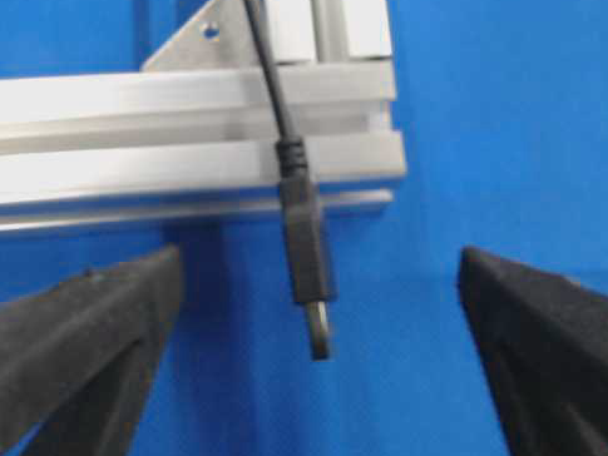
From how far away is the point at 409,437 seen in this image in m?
0.18

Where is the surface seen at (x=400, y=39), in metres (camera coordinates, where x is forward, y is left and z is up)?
(0.213, -0.026, 0.050)

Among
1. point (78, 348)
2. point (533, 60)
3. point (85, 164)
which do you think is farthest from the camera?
point (533, 60)

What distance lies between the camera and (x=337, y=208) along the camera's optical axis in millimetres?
191

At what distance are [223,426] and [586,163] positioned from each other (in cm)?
11.3

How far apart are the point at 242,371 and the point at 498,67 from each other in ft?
0.34

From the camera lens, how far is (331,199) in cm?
18.6

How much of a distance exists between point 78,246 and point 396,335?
7.8cm

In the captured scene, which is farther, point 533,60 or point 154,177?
point 533,60

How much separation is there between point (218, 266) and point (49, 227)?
40 mm

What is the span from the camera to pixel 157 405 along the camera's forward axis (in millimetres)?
180

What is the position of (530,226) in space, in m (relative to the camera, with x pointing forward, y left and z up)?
(0.200, -0.057, 0.000)

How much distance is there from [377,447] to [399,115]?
8.3cm

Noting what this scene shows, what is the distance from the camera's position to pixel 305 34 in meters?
0.19

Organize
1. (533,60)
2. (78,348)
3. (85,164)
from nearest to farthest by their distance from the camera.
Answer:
1. (78,348)
2. (85,164)
3. (533,60)

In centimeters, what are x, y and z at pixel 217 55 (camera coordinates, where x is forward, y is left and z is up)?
(18.3, 2.0, 4.0)

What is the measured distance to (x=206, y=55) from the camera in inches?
7.21

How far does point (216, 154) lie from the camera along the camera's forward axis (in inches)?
6.92

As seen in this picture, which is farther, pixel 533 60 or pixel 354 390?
pixel 533 60

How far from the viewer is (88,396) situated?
0.12m

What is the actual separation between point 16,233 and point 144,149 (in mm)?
36

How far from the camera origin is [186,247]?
191 millimetres
